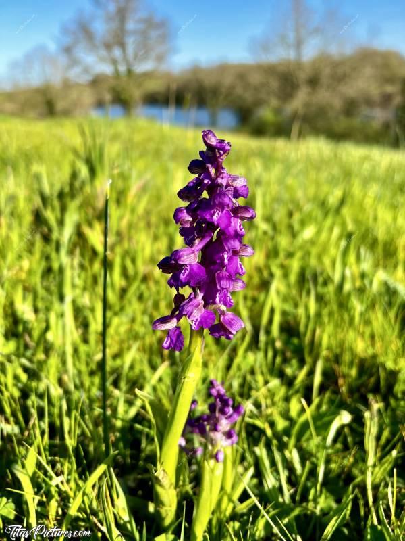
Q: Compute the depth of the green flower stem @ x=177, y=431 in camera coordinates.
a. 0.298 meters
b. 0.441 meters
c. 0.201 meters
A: c
